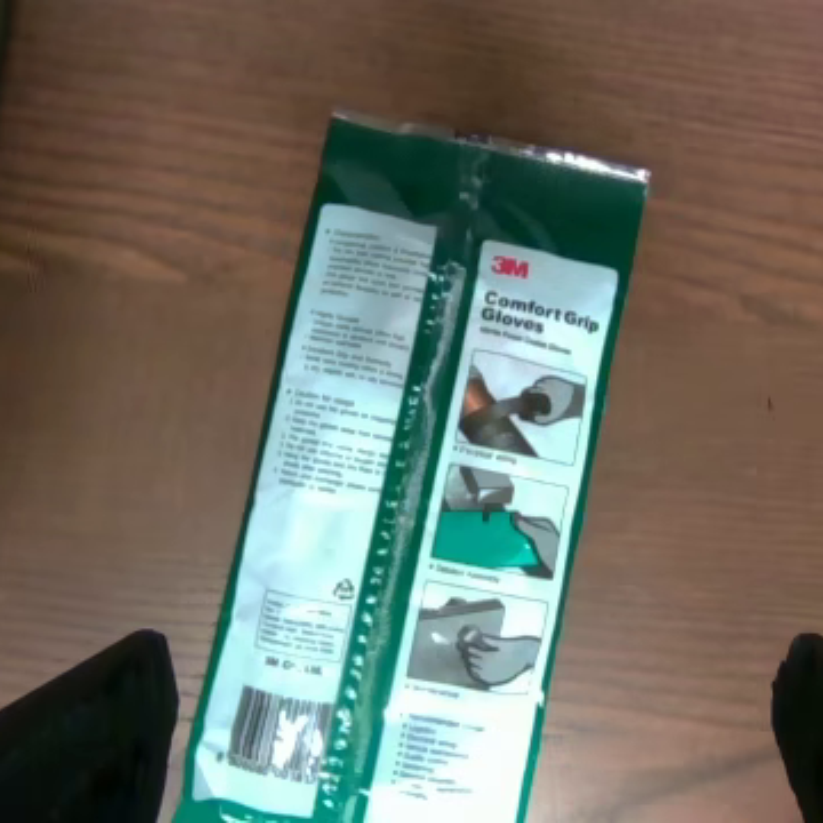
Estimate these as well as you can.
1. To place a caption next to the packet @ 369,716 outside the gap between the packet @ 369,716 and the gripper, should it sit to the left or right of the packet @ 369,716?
left
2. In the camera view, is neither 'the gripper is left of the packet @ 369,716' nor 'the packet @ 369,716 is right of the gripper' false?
no
